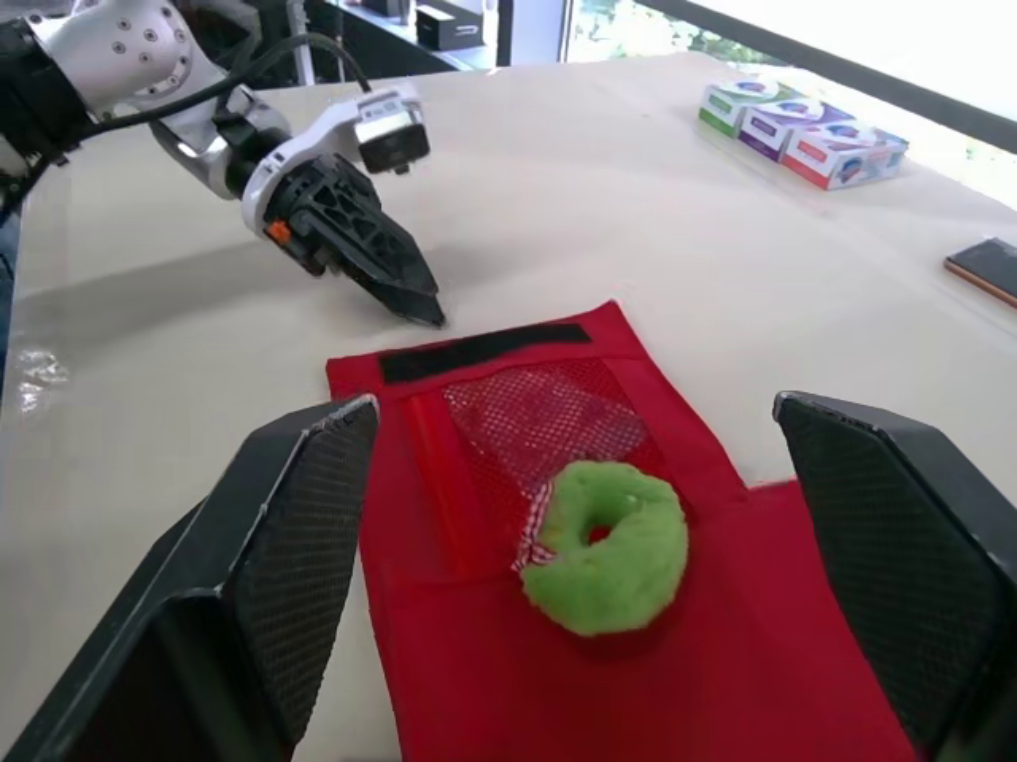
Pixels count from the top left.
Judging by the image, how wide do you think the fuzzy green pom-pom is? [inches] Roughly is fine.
I'd say 2 inches.
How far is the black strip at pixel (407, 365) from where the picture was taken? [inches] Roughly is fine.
Approximately 14 inches.
